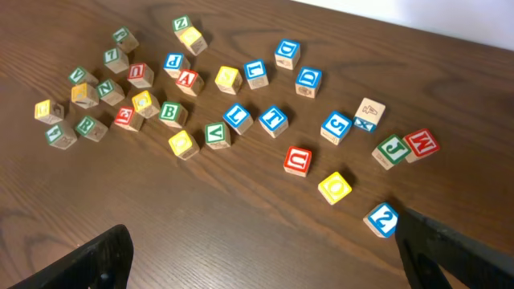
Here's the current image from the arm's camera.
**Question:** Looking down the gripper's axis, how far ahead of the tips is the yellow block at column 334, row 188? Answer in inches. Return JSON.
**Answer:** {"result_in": 7.8}

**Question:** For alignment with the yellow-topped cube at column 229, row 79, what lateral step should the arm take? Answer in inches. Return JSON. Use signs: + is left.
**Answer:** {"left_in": 1.6}

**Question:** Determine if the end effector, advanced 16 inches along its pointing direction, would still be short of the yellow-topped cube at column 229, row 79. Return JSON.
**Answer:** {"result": false}

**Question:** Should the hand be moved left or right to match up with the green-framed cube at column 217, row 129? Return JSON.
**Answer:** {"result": "left"}

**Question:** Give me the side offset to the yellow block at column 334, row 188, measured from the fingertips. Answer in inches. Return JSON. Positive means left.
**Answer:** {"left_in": -3.9}

